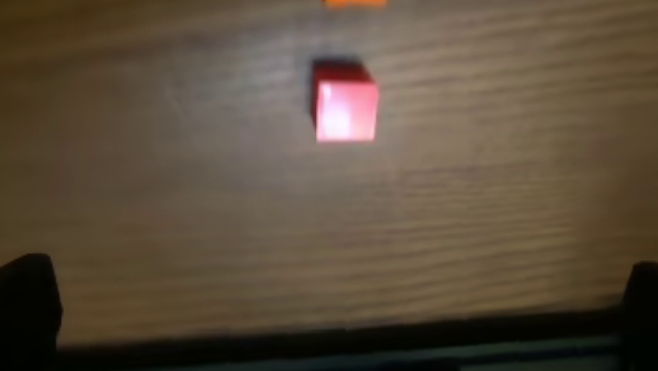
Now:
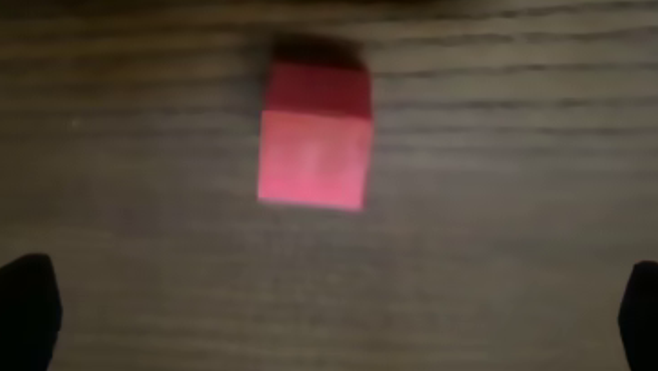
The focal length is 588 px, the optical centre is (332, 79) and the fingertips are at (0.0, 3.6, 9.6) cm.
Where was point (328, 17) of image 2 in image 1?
[342, 40]
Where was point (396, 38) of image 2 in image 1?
[380, 49]
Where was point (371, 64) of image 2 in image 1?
[368, 65]
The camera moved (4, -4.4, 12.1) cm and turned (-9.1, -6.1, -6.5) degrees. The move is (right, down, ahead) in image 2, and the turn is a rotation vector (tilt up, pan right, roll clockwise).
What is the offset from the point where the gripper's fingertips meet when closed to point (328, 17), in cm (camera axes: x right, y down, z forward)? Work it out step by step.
Same point in image 1: (342, 40)
Lens distortion: small
Without the rotation = (342, 40) rotated by (9.1, 6.1, 6.5) degrees = (416, -51)
Shift in x = 416 − 328 = 88 px
Pixels from centre = 416 − 332 = 84 px
Depth = (focal length × move right − pixels from centre × move ahead) ÷ shift = (588 × 4 − 84 × 12.1) ÷ 88 = (2352 − 1016.4) ÷ 88 = 1335.6 ÷ 88 = 15.2 cm
Right of the camera = (x − centre x) × depth ÷ focal length = (328 − 332) × 15.2 ÷ 588 = -0.1 cm
Down from the camera = (y − centre y) × depth ÷ focal length = (17 − 79) × 15.2 ÷ 588 = -1.6 cm
From the fingertips = (right, down, depth) − fingertips = (-0.1, -1.6, 15.2) − (0.0, 3.6, 9.6) = (-0.1, -5.2, 5.6) cm
Between the fingers? no
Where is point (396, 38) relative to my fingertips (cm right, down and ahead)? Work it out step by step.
Same point in image 1: (380, 49)
Lens distortion: small
Without the rotation = (380, 49) rotated by (9.1, 6.1, 6.5) degrees = (454, -38)
Shift in y = -38 − 38 = -76 px
Pixels from centre = -38 − 79 = -117 px
Depth = (focal length × move down − pixels from centre × move ahead) ÷ shift = (588 × (-4.4) − (-117) × 12.1) ÷ (-76) = (-2587.2 − (-1415.7)) ÷ (-76) = -1171.5 ÷ (-76) = 15.4 cm
Right of the camera = (x − centre x) × depth ÷ focal length = (396 − 332) × 15.4 ÷ 588 = 1.7 cm
Down from the camera = (y − centre y) × depth ÷ focal length = (38 − 79) × 15.4 ÷ 588 = -1.1 cm
From the fingertips = (right, down, depth) − fingertips = (1.7, -1.1, 15.4) − (0.0, 3.6, 9.6) = (1.7, -4.7, 5.8) cm
Between the fingers? no
